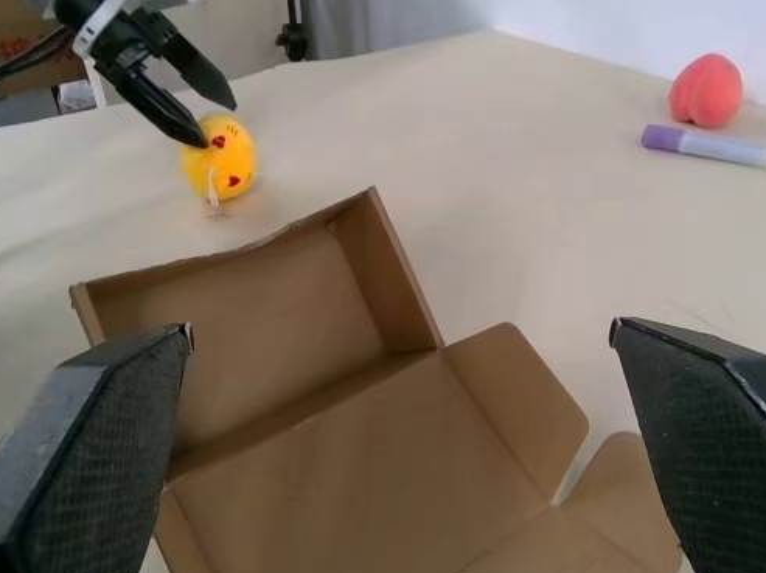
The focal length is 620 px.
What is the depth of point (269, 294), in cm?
30.6
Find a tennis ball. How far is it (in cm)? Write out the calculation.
Pixel: (222, 168)
Edges: (218, 117), (218, 197)
Size in pixels = 197 - 117 = 80 px
Real size ≈ 6.2 cm
Distance from the camera = focal length * real size / size in pixels = 620 * 6.2 / 80 = 48.0 cm
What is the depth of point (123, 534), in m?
0.07
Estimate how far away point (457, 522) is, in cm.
25.5
